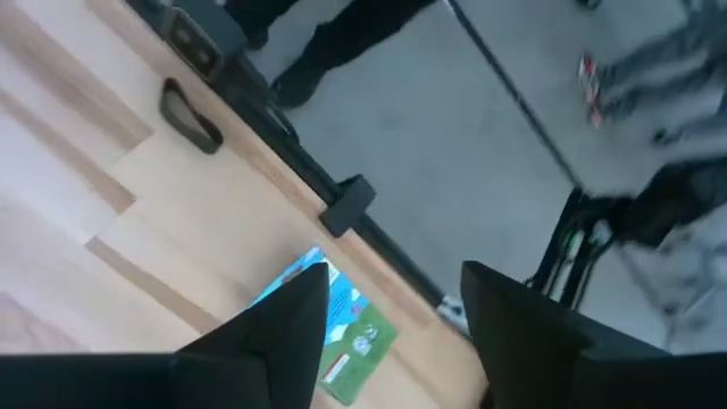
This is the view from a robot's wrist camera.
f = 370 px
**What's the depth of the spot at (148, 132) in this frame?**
Depth: 26.3 centimeters.

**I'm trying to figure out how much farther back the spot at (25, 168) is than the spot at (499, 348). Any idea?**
I'd say 14.3 centimeters.

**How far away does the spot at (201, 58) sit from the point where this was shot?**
About 26.3 centimeters.

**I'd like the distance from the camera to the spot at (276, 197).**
Maybe 30.7 centimeters.

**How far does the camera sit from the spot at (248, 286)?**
Close to 28.5 centimeters.

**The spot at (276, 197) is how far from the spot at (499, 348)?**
Looks like 25.1 centimeters.

